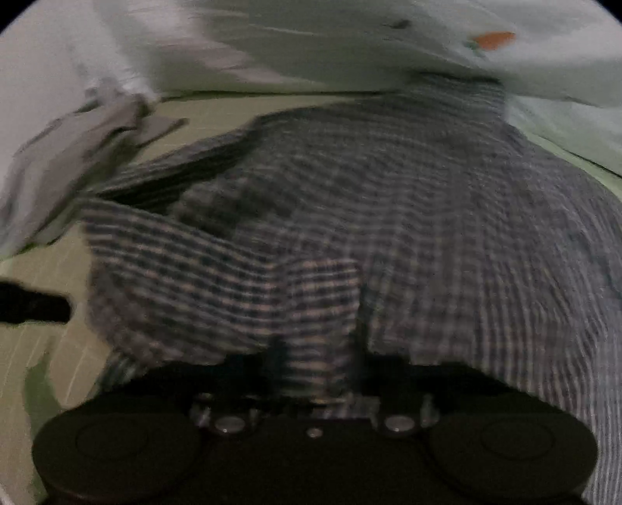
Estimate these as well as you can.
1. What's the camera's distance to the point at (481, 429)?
48 millimeters.
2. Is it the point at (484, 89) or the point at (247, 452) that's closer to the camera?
The point at (247, 452).
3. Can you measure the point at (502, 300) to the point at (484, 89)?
356 millimeters.
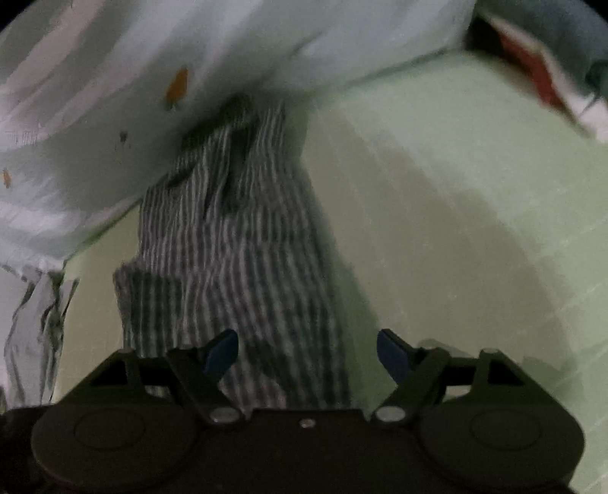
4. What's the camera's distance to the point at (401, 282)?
230 millimeters.
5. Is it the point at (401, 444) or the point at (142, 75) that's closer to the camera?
The point at (401, 444).
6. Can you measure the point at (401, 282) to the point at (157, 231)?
333 millimeters.
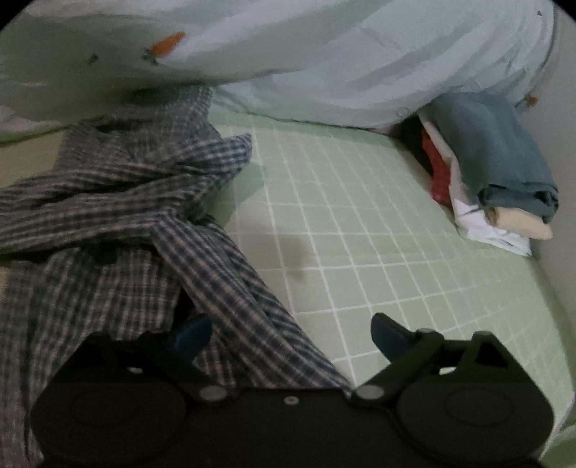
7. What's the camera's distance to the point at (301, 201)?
325 millimeters.
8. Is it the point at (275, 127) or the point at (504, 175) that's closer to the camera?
The point at (504, 175).
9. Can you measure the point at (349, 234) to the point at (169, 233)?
196 millimeters.
